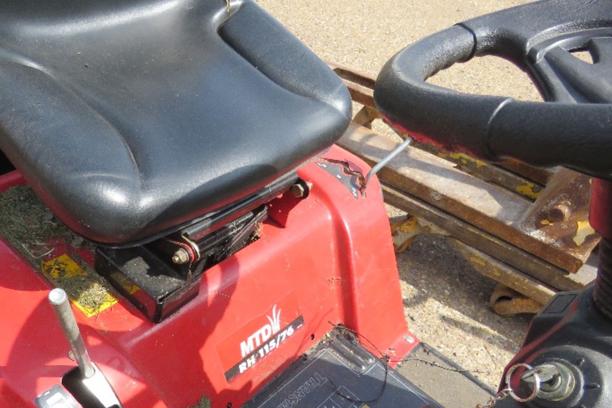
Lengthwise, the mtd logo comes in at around 0.14 metres.
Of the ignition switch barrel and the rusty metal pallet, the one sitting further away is the rusty metal pallet.
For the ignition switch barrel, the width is 0.04 metres.
